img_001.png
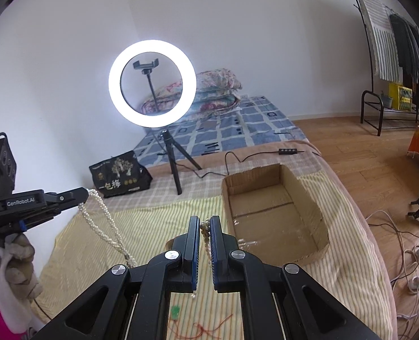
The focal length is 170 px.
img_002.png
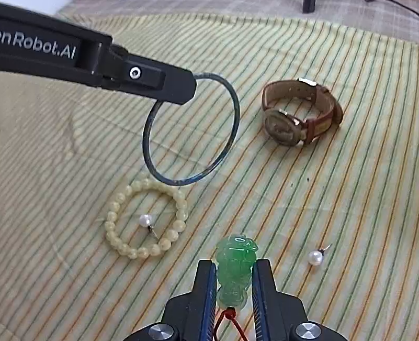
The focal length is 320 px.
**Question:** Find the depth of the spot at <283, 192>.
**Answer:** The camera is 20.2 centimeters from the spot at <283, 192>.

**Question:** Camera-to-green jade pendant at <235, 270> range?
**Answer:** Looks like 11.4 centimeters.

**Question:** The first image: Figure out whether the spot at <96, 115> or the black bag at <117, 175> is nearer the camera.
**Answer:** Pretty sure it's the black bag at <117, 175>.

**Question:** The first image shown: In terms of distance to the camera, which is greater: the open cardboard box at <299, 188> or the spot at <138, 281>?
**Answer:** My answer is the open cardboard box at <299, 188>.

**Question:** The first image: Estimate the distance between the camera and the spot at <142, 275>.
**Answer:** 6.5 centimeters or so.

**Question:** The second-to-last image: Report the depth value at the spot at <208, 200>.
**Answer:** The spot at <208, 200> sits about 47.1 centimeters away.

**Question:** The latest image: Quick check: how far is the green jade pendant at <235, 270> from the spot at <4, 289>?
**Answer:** That's roughly 19.2 centimeters.

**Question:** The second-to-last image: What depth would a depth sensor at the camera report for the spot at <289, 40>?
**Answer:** Its depth is about 115.3 centimeters.

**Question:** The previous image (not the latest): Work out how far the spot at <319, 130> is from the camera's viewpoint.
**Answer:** It's roughly 132.6 centimeters from the lens.

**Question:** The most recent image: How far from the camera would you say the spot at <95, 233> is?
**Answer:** Close to 21.3 centimeters.

